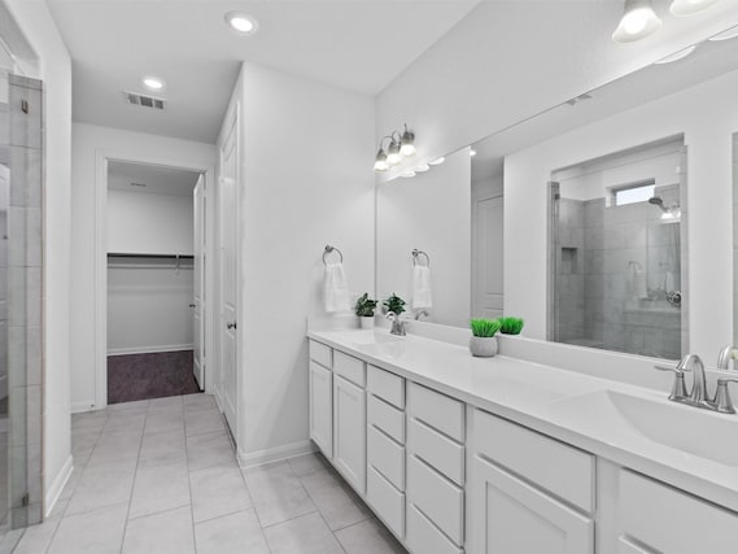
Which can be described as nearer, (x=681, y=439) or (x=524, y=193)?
(x=681, y=439)

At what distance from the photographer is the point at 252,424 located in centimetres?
248

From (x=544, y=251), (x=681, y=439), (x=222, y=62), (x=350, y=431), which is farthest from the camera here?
(x=222, y=62)

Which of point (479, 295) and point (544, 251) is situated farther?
point (479, 295)

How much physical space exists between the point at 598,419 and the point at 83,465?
2978 millimetres

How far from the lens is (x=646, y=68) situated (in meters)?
1.29

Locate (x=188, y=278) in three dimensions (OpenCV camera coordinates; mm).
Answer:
(-2958, 21, 6299)

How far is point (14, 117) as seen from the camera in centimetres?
178

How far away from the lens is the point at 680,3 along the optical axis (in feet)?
3.78

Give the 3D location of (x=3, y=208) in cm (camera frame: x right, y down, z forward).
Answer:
(-163, -31, 173)

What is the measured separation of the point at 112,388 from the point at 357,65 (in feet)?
13.5

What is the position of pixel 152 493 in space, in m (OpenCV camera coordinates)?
(-1.21, 1.22, 2.15)

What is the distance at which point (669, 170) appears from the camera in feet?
4.09

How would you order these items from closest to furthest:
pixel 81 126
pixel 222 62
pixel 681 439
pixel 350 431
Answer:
pixel 681 439 → pixel 350 431 → pixel 222 62 → pixel 81 126

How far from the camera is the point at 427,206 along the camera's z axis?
8.07 ft

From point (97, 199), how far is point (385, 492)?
353cm

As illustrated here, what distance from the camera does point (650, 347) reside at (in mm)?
1297

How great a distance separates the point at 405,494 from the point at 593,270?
3.89 feet

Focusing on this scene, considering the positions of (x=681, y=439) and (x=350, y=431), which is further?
(x=350, y=431)

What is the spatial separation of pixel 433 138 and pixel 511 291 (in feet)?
3.61

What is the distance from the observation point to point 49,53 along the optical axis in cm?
205

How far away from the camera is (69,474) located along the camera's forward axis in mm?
2342

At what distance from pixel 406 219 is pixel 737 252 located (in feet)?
5.79
